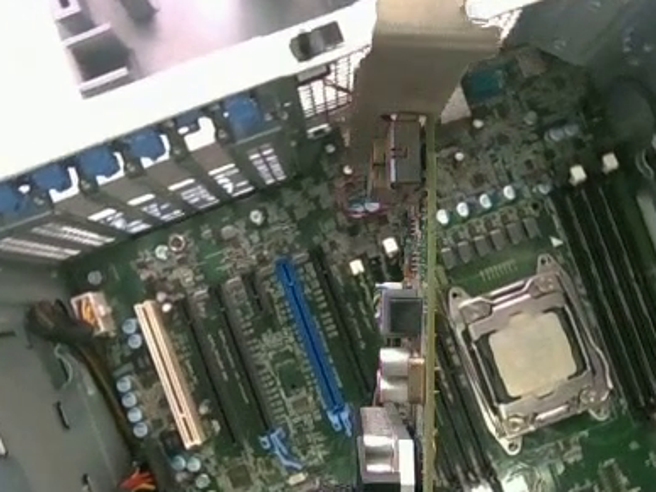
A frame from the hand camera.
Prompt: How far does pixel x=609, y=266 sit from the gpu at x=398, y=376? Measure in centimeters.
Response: It's about 28.0 centimeters.

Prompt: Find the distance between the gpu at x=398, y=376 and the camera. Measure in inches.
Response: 5.7 inches.

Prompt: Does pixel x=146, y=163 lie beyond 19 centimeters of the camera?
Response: yes

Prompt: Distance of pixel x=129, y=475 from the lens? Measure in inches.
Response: About 13.7 inches from the camera.

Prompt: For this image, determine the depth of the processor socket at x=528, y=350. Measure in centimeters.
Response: I'd estimate 37.3 centimeters.

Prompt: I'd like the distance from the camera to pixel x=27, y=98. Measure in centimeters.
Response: Depth: 42.7 centimeters.

